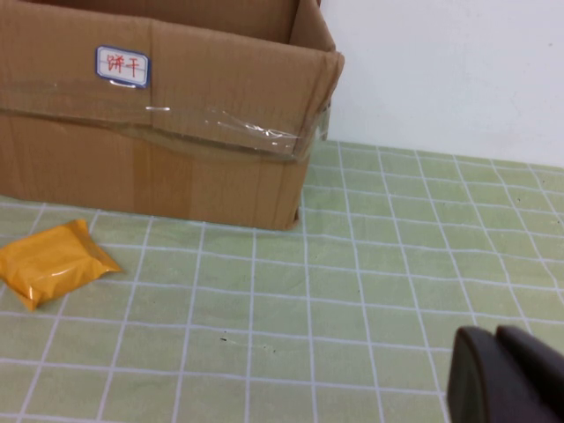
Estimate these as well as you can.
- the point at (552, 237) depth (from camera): 58.7 cm
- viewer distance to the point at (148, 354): 40.0 cm
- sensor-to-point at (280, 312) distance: 45.0 cm
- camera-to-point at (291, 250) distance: 50.8 cm
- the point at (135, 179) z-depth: 48.0 cm
